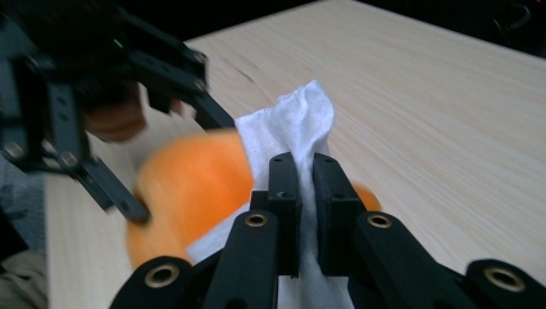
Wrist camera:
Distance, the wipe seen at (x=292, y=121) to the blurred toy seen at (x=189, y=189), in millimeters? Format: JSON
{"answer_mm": 54}
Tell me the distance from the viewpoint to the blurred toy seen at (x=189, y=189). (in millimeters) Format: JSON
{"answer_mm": 114}
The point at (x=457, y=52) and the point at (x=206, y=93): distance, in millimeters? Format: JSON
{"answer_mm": 404}
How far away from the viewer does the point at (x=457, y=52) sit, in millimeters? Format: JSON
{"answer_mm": 407}
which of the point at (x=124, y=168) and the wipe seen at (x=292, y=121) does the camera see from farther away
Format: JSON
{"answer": "point at (x=124, y=168)"}
